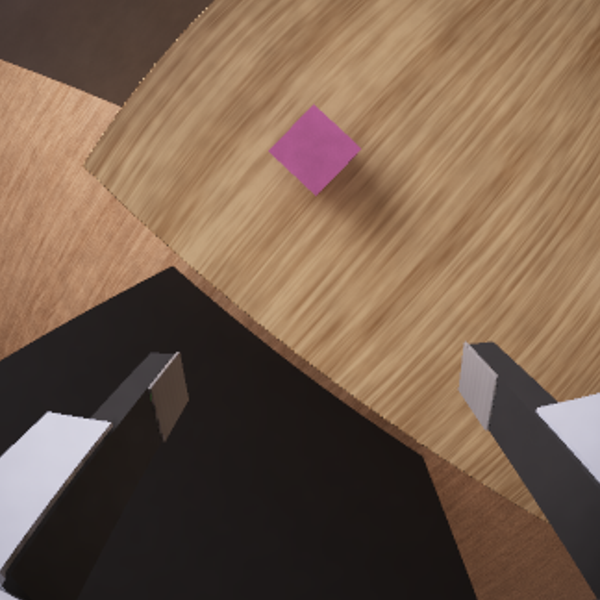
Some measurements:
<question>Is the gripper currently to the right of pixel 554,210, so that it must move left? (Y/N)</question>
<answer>N</answer>
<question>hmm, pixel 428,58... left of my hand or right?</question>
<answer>Right</answer>
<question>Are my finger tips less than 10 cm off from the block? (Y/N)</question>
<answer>N</answer>
